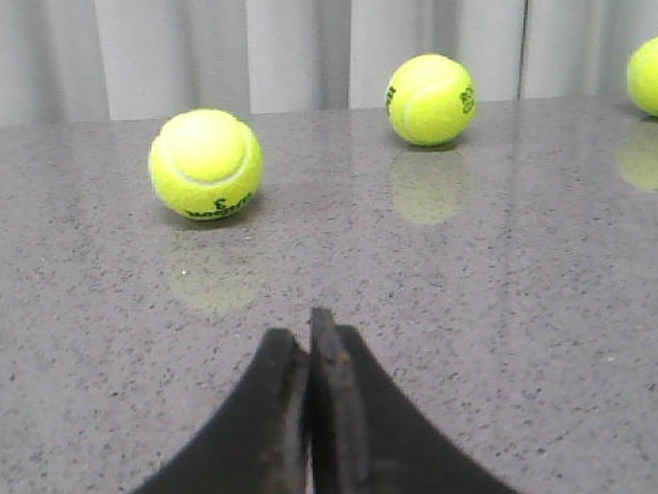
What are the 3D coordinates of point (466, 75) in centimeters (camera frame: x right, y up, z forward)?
(10.1, 12.7, 51.3)

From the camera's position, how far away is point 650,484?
223 mm

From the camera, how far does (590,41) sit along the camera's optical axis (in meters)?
0.65

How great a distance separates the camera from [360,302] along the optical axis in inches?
13.01

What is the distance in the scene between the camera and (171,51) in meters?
0.63

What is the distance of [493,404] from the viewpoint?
0.26 meters

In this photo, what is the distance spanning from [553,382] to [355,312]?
0.09m

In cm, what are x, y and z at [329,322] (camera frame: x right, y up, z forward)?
(0.0, -1.3, 12.6)

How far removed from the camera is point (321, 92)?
659 millimetres

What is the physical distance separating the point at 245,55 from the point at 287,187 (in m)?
0.22

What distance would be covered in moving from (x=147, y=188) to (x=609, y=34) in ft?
1.47

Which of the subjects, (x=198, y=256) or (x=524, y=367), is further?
(x=198, y=256)

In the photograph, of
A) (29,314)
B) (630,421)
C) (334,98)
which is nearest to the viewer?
(630,421)

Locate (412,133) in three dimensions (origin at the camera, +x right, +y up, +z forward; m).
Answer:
(0.063, 0.085, 0.520)

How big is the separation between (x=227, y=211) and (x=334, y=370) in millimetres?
323

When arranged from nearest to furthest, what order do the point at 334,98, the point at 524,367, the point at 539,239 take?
the point at 524,367 → the point at 539,239 → the point at 334,98

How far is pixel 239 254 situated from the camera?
1.260 ft

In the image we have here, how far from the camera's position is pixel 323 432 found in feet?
0.34

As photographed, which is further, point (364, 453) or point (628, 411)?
point (628, 411)

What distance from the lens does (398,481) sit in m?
0.07

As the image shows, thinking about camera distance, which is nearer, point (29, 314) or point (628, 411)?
point (628, 411)

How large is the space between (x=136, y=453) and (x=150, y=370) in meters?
0.05
